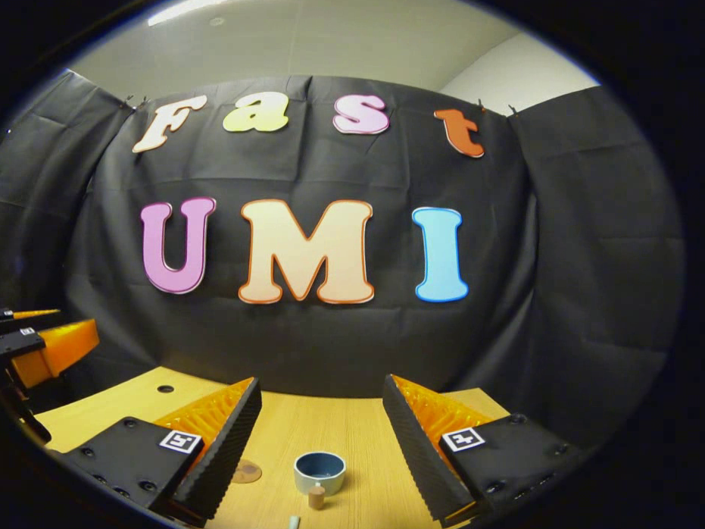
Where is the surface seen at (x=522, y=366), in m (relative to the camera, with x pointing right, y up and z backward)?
(0.642, -0.407, -0.659)

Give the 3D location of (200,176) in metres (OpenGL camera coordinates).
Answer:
(-0.460, 0.320, -0.600)

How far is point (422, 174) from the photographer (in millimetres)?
743

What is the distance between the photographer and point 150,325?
1.764 feet

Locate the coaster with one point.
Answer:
(246,472)

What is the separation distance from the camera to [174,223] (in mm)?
573

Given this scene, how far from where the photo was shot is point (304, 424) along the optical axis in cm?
45.5

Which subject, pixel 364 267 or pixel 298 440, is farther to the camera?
pixel 364 267

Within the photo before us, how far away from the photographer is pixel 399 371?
654 millimetres

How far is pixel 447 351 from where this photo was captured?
0.673 m

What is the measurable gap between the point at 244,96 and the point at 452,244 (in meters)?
0.973

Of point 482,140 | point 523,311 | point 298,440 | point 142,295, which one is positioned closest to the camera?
point 298,440

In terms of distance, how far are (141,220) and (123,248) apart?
118 millimetres

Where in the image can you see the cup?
(319, 472)

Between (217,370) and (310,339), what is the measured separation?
338 mm

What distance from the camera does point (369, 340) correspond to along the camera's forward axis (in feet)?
2.140

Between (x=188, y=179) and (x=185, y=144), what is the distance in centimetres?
17.4

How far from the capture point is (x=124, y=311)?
49.0cm

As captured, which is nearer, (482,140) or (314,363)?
(314,363)
